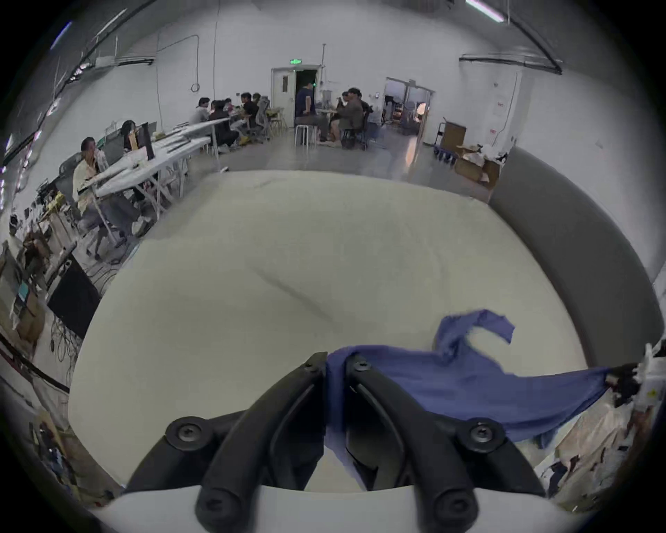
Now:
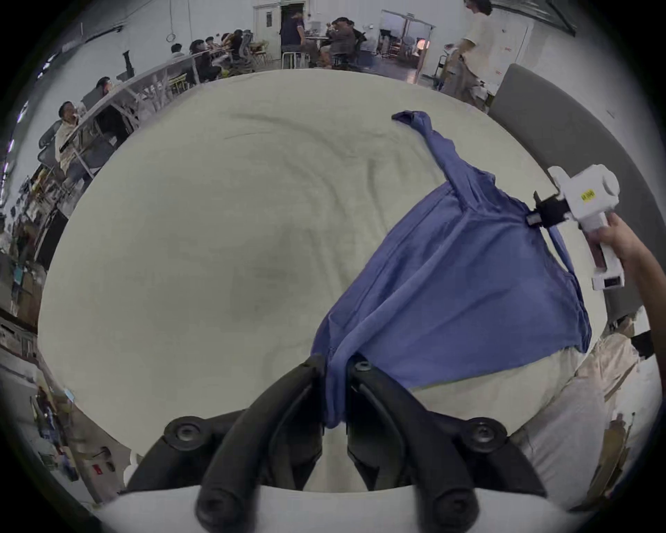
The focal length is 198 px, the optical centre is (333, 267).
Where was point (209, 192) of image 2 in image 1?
[257, 388]
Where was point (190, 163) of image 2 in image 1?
[228, 341]
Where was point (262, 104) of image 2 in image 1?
[284, 256]
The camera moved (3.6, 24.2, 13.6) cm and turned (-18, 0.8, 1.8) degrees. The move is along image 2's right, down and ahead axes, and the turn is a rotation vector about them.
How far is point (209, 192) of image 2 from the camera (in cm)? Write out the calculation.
In image 1: (257, 388)
Lens distortion: too large to triangulate
Depth by eye ≈ 24.3 cm
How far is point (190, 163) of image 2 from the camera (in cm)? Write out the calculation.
In image 1: (228, 341)
Lens distortion: too large to triangulate
Depth by eye ≈ 27.6 cm
